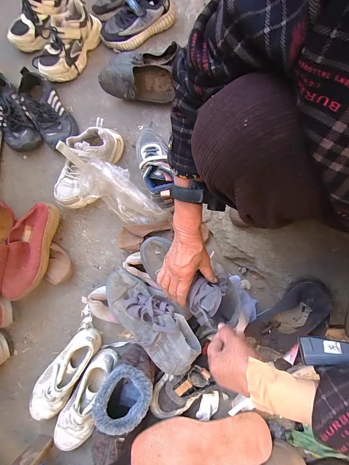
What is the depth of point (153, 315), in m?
0.412
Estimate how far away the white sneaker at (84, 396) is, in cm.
47.8
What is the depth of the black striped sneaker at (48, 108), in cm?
61.0
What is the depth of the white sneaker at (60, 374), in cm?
49.6
